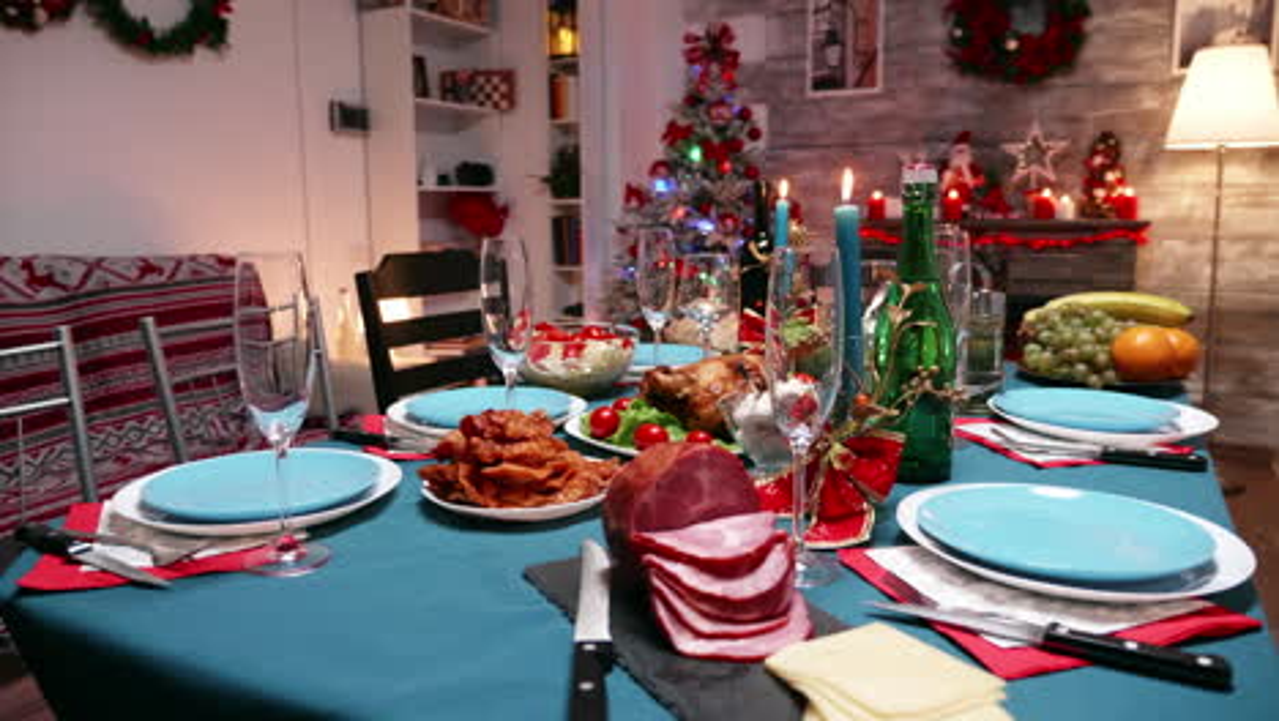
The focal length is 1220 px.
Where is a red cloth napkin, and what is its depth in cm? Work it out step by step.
Location: (1048, 659)
Opposite edges: (840, 555), (1255, 626)
Size in pixels = √((1255 − 840)² + (626 − 555)²) = 421 px
Real size ≈ 28.3 cm
Distance = focal length × real size ÷ size in pixels = 1220 × 28.3 ÷ 421 = 82.0 cm
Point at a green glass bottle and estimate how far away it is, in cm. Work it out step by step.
Location: (919, 337)
Opposite edges: (916, 165), (922, 482)
Size in pixels = √((922 − 916)² + (482 − 165)²) = 317 px
Real size ≈ 30.9 cm
Distance = focal length × real size ÷ size in pixels = 1220 × 30.9 ÷ 317 = 118.9 cm
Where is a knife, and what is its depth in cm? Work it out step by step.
Location: (1086, 645)
Opposite edges: (870, 602), (1231, 675)
Size in pixels = √((1231 − 870)² + (675 − 602)²) = 368 px
Real size ≈ 23.6 cm
Distance = focal length × real size ÷ size in pixels = 1220 × 23.6 ÷ 368 = 78.2 cm
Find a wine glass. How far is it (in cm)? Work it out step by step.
Location: (804, 372)
Opposite edges: (804, 585), (810, 238)
Size in pixels = √((810 − 804)² + (585 − 238)²) = 347 px
Real size ≈ 26.0 cm
Distance = focal length × real size ÷ size in pixels = 1220 × 26.0 ÷ 347 = 91.4 cm
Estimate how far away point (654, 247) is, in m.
1.51
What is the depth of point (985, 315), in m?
1.54
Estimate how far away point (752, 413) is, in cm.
106.1
